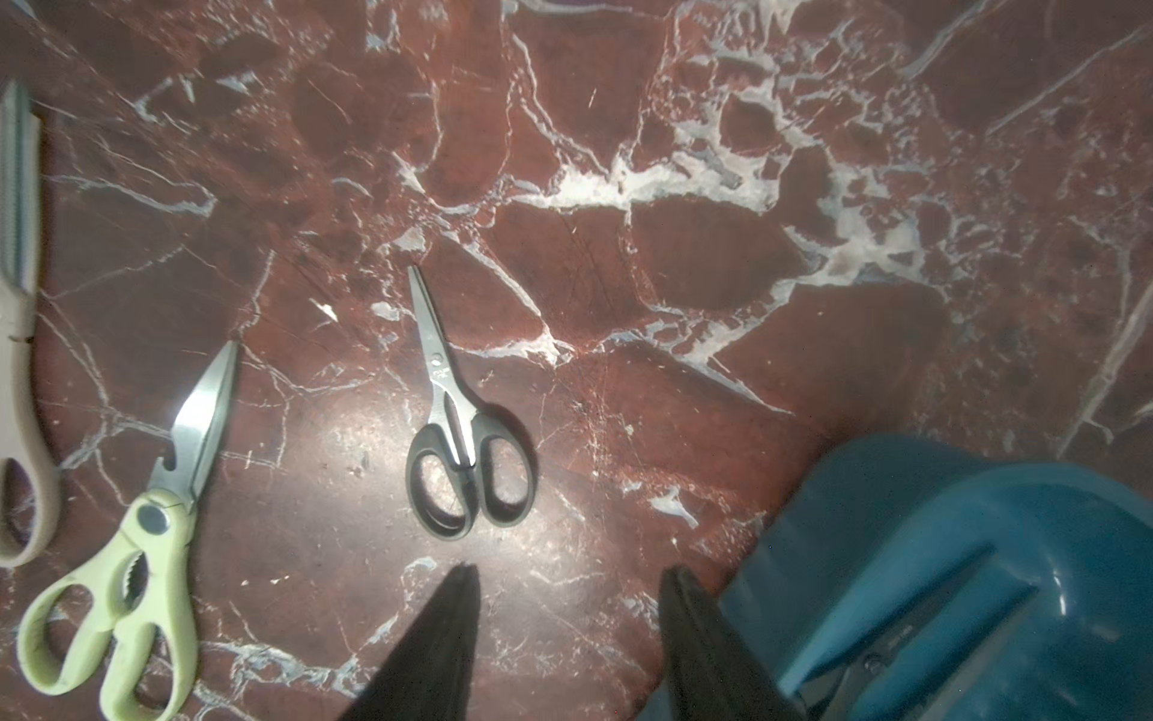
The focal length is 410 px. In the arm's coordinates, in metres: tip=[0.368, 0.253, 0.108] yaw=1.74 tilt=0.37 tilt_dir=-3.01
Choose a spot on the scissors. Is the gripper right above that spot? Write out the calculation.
Scissors: at (458, 439)
Going straight down, the gripper lands at: (566, 451)
Gap right in the picture ≈ -0.049 m
Gap up in the picture ≈ 0.006 m
Picture right, in the arm's axes = (cos(yaw), sin(yaw)) = (cos(1.74), sin(1.74)) = (-0.168, 0.986)
Picture up, in the arm's axes = (-sin(yaw), cos(yaw)) = (-0.986, -0.168)
Move = gap right * picture right + gap up * picture up = -0.049 * (-0.168, 0.986) + 0.006 * (-0.986, -0.168) = (0.002, -0.049) m
Target = tip + move = (0.368, 0.253) + (0.002, -0.049) = (0.370, 0.204) m
Length of the move = sqrt(0.002^2 + (-0.049)^2) = 0.049 m
Lined up (within 0.02 m)? 0.049 >= 0.02, so no
